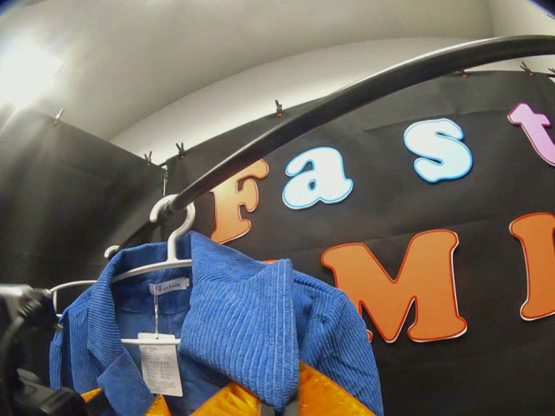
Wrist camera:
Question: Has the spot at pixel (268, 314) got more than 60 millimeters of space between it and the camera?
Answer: Yes.

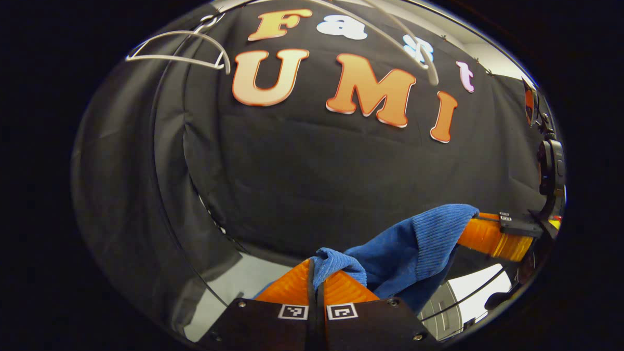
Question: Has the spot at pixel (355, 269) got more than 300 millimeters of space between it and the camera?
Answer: No.

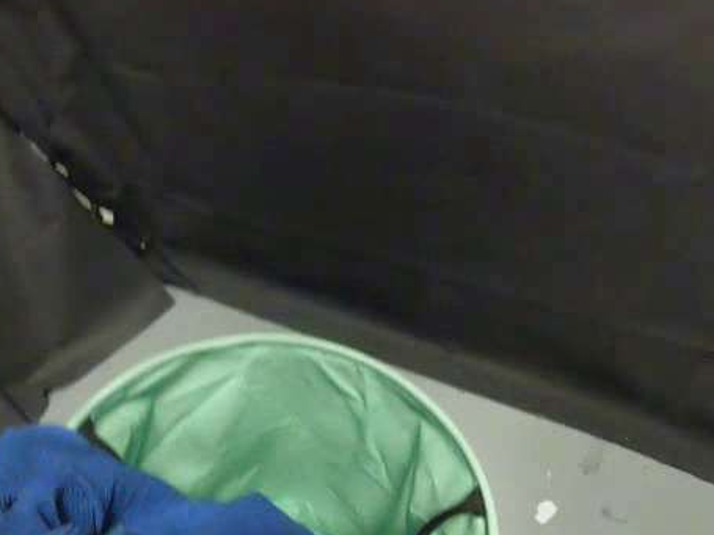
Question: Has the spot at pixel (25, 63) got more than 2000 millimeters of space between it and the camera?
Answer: No.

